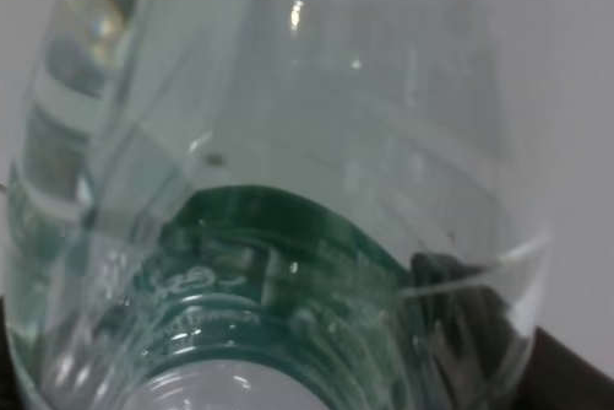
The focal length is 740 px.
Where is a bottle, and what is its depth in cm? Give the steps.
Location: (255, 123)
Edge pixels: (23, 138), (509, 138)
Size in pixels = 509 - 23 = 486 px
Physical size ~ 18.4 cm
Distance from the camera = focal length * physical size / size in pixels = 740 * 18.4 / 486 = 28.0 cm
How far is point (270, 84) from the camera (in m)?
0.276
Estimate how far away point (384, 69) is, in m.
0.263
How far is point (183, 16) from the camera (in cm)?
27.4
